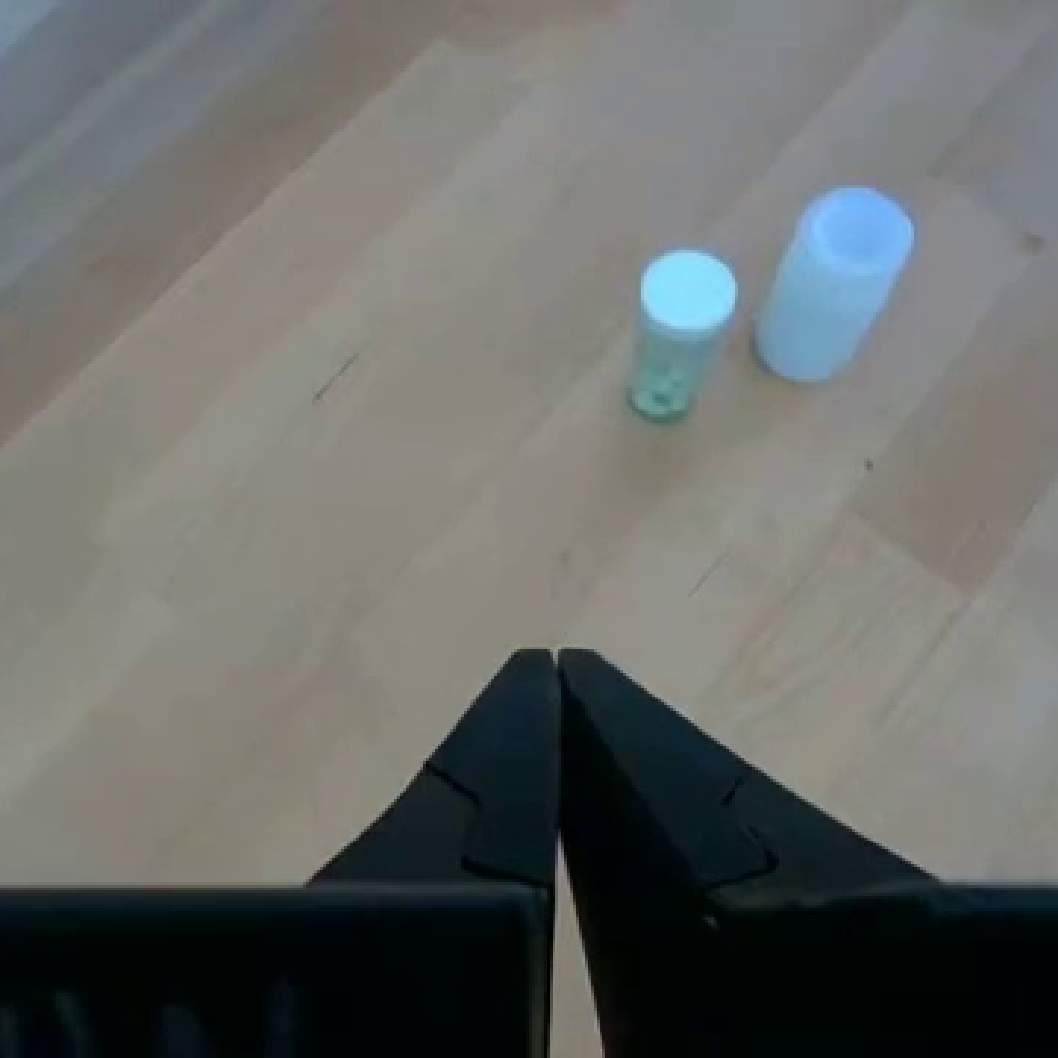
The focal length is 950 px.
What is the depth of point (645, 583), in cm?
30.4
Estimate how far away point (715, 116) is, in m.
0.36
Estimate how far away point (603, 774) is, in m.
0.08
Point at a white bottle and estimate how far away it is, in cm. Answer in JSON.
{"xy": [847, 254], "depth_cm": 27.1}
